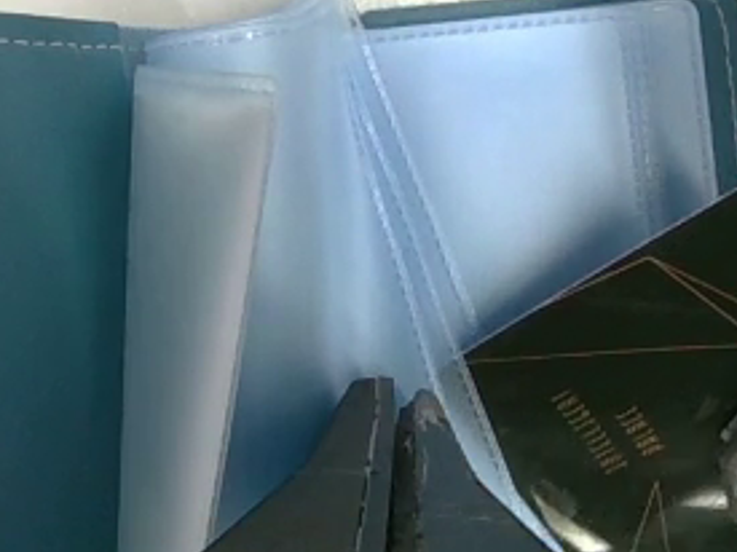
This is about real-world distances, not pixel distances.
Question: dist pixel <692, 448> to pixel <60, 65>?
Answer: About 0.096 meters

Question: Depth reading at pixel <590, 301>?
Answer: About 0.142 meters

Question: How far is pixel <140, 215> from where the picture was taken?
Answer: About 0.136 meters

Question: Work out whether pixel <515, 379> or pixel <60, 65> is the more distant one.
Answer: Pixel <515, 379>

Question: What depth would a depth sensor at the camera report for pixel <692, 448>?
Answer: About 0.143 meters

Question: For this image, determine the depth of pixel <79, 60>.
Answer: About 0.128 meters

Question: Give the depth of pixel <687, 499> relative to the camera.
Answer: About 0.144 meters

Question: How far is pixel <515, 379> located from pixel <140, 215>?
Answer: About 0.056 meters

